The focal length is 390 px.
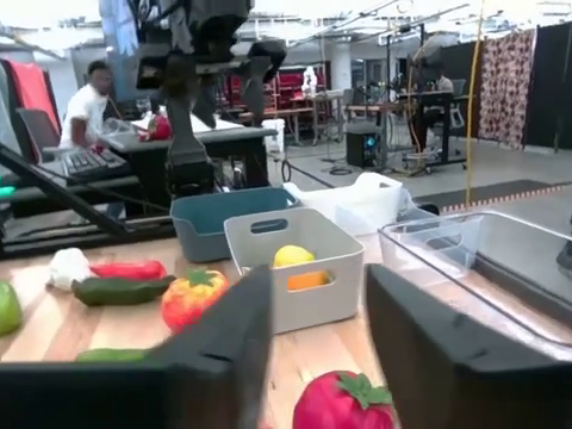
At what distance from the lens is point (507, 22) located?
4.59 metres

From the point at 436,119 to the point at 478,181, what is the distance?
0.82 meters

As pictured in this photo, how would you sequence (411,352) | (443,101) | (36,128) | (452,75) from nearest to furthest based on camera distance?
(411,352)
(36,128)
(443,101)
(452,75)

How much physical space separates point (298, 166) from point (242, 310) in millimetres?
4358

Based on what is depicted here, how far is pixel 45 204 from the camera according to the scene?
101.0 cm

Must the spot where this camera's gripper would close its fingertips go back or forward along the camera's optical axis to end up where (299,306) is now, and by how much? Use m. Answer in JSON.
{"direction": "forward", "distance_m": 0.302}

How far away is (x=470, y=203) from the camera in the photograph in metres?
3.44

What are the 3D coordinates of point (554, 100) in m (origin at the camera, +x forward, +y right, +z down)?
(4.390, 3.034, -1.285)

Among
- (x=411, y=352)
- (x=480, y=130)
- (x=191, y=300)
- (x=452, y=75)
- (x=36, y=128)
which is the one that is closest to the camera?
(x=411, y=352)

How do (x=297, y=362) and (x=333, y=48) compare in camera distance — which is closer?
(x=297, y=362)

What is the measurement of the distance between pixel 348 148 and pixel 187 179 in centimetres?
400.5

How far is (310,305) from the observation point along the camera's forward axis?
0.41 metres

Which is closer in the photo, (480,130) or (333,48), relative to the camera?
(333,48)

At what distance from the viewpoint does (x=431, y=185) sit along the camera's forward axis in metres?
4.02

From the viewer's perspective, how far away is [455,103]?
15.029ft

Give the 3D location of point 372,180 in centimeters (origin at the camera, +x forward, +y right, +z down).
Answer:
(79.5, 17.6, -6.9)

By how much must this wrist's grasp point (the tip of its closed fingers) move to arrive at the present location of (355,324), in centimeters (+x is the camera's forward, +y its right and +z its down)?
(30.8, 6.5, 9.9)

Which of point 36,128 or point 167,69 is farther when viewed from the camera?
point 36,128

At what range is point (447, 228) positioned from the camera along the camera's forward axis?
18.40 inches

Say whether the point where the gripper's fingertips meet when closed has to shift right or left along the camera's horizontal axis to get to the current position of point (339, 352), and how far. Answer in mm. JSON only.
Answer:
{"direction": "right", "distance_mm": 42}

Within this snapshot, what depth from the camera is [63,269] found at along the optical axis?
530 millimetres

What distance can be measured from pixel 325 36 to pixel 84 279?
4881 millimetres

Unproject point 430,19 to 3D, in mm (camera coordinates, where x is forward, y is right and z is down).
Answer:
(4727, 1760, -2370)

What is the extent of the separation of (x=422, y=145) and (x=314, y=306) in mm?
4376

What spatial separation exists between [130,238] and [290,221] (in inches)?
14.35

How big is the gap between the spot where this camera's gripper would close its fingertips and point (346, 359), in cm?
28.3

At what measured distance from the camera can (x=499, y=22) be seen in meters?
4.63
